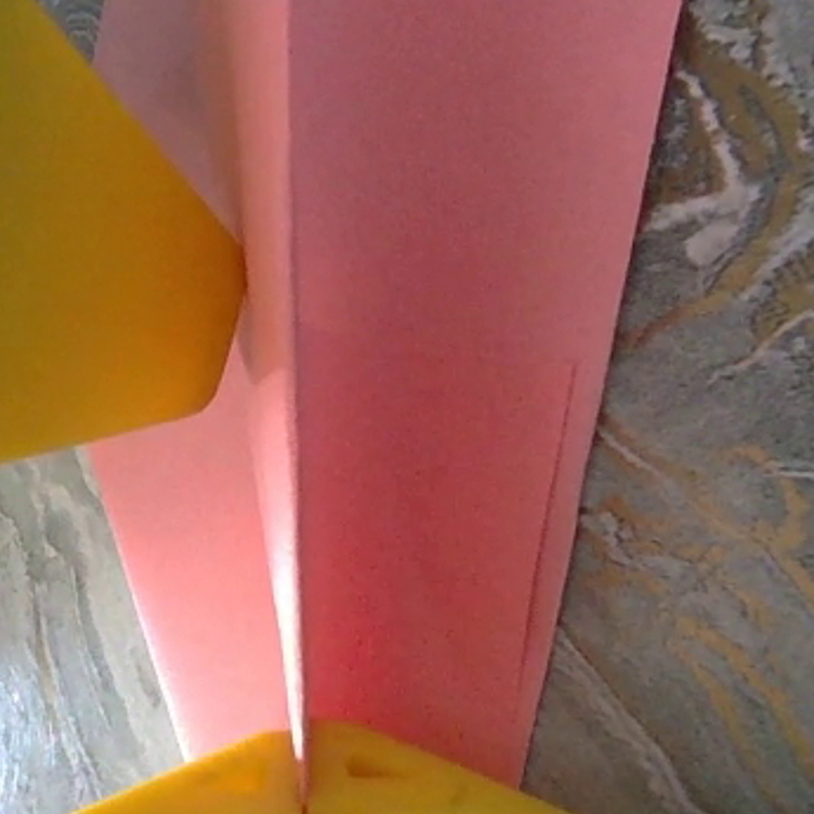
In the end effector frame, what up/down move lines me up with the paper at x=425, y=38? Give it in millimeters. Use a full sentence.
Aligning the fingers with the paper at x=425, y=38, as seen in the wrist camera, takes a vertical move of 67mm up.
How much more forward travel do the fingers need to be level with the paper at x=425, y=38? Give it in millimeters. Use a full sentence.
The approach depth from the fingertips to the paper at x=425, y=38 is about 37mm.
need to line the fingers up with the paper at x=425, y=38, which way, left or right? Use a full sentence.
To center on the paper at x=425, y=38, the arm must translate right.
